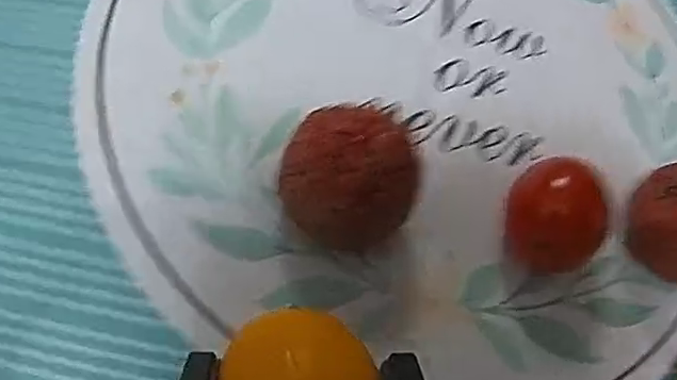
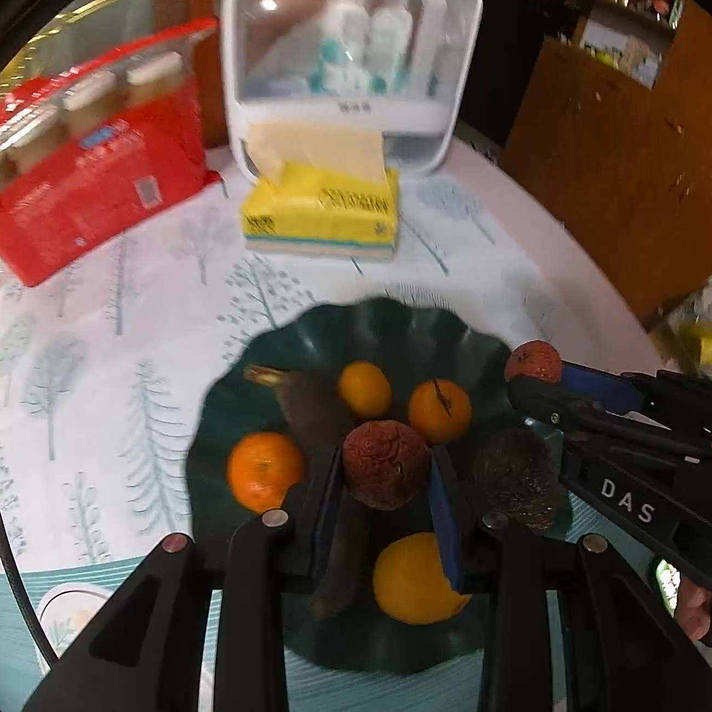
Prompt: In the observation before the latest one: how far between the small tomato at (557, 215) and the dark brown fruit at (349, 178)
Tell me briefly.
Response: Somewhere around 4.9cm.

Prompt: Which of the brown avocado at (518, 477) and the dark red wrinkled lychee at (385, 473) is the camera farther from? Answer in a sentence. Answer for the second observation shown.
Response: The brown avocado is more distant.

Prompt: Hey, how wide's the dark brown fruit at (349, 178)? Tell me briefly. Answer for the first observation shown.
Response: Maybe 2.9cm.

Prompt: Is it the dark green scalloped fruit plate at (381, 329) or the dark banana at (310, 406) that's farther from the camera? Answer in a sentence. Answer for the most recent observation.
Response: That's the dark green scalloped fruit plate.

